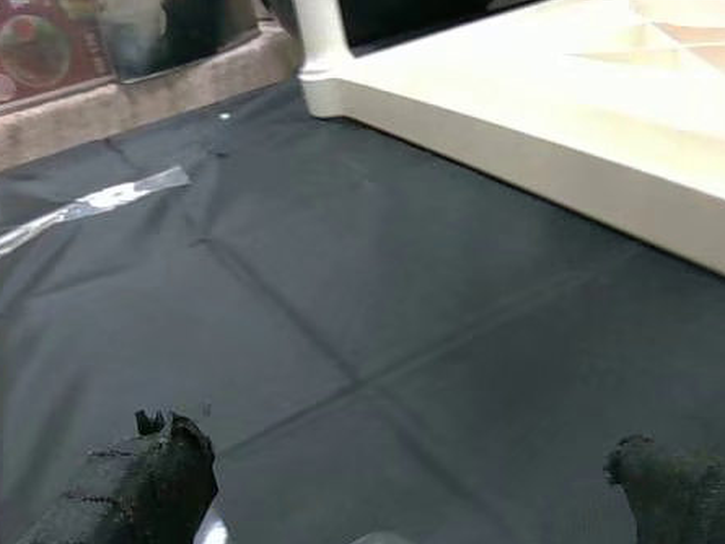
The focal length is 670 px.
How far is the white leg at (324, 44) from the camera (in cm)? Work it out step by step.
Real size ~ 3.7 cm
Edge pixels: (304, 46), (346, 42)
Size in pixels = sqrt((346 - 304)**2 + (46 - 42)**2) = 42 px
Distance = focal length * real size / size in pixels = 670 * 3.7 / 42 = 59.0 cm
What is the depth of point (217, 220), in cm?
42.2
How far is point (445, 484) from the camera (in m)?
0.210
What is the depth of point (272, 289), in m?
0.335
